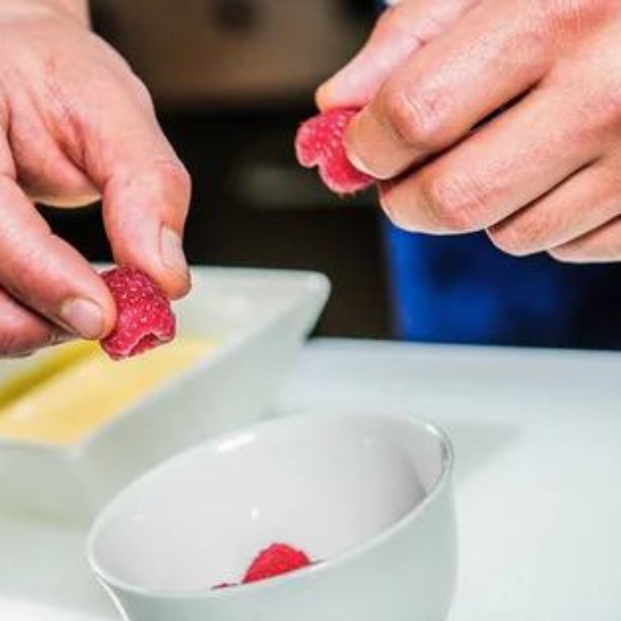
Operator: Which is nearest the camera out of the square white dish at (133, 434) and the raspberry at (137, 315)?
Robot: The raspberry is closer.
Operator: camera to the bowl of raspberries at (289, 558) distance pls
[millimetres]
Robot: 553 millimetres, roughly.
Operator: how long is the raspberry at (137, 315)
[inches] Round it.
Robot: About 1 inch, I think.
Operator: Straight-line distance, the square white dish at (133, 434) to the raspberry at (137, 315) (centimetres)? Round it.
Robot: That's roughly 10 centimetres.
